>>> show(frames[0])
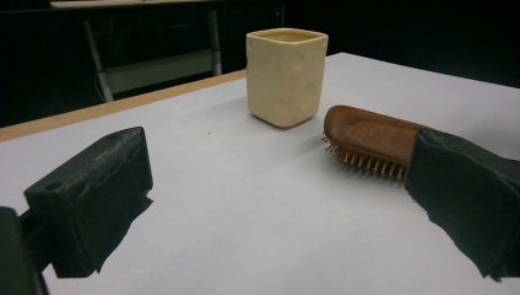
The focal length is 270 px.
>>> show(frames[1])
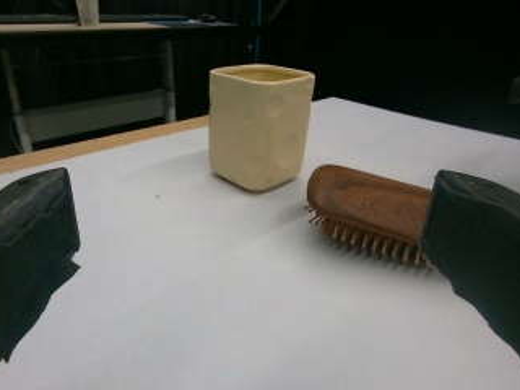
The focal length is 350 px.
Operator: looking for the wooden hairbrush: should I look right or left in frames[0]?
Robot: right
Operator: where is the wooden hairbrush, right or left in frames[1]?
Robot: right
